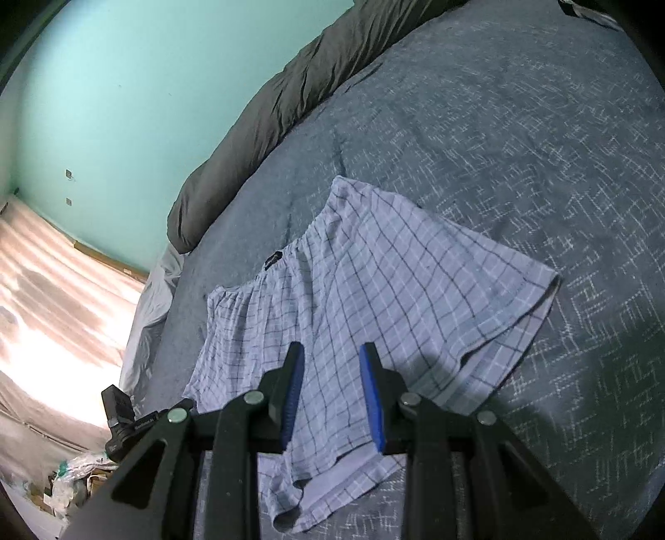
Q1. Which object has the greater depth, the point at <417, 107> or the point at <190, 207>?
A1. The point at <190, 207>

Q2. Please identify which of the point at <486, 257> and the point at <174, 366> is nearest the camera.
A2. The point at <486, 257>

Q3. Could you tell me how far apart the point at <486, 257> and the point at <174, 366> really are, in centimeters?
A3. Roughly 68.7 centimeters

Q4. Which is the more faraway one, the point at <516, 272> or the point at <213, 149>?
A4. The point at <213, 149>

